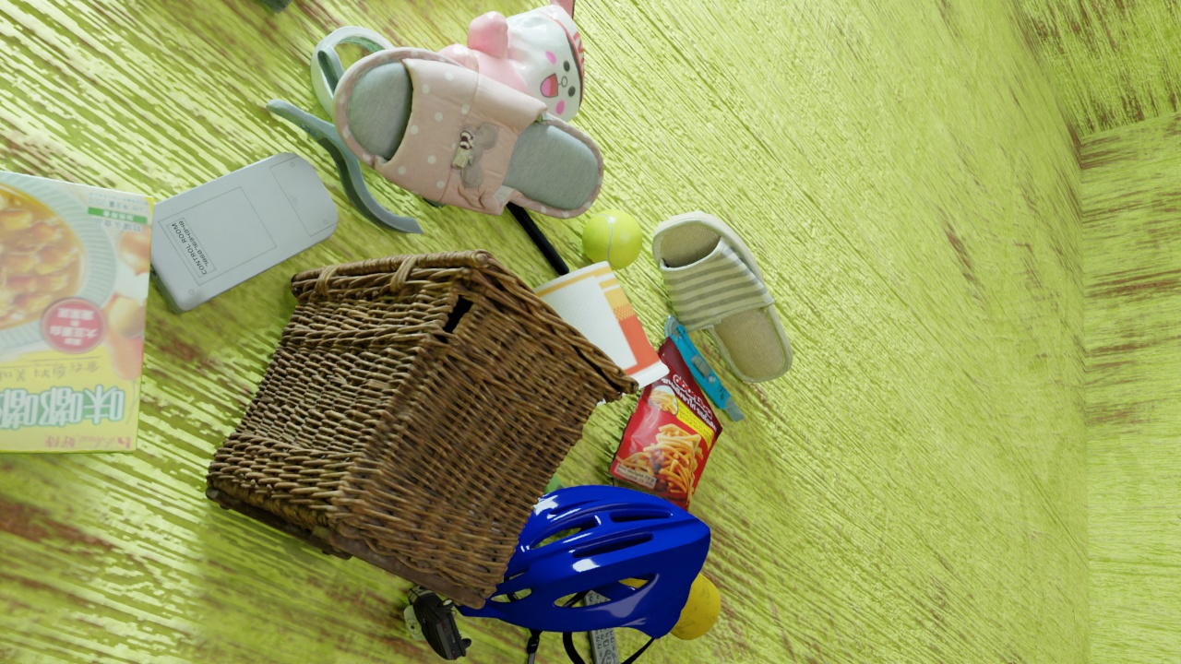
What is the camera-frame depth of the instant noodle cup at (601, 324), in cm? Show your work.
Edge pixels: (564, 274), (668, 371)
Actual size parallel to the image plane ≈ 13.8 cm
Apparent size = √((668 - 564)² + (371 - 274)²) = 142 px
Focal length ≈ 850 px
Depth = focal length · actual size / apparent size = 850 · 13.8 / 142 = 82.6 cm
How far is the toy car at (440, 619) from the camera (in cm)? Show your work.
Edge pixels: (408, 597), (471, 643)
Actual size parallel to the image plane ≈ 6.0 cm
Apparent size = √((471 - 408)² + (643 - 597)²) = 78 px
Depth = focal length · actual size / apparent size = 850 · 6.0 / 78 = 65.4 cm
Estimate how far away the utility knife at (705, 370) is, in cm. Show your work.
Edge pixels: (666, 320), (736, 421)
Actual size parallel to the image plane ≈ 15.2 cm
Apparent size = √((736 - 666)² + (421 - 320)²) = 123 px
Depth = focal length · actual size / apparent size = 850 · 15.2 / 123 = 105.0 cm
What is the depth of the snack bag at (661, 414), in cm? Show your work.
Edge pixels: (674, 343), (616, 482)
Actual size parallel to the image plane ≈ 17.1 cm
Apparent size = √((674 - 616)² + (482 - 343)²) = 151 px
Depth = focal length · actual size / apparent size = 850 · 17.1 / 151 = 96.3 cm
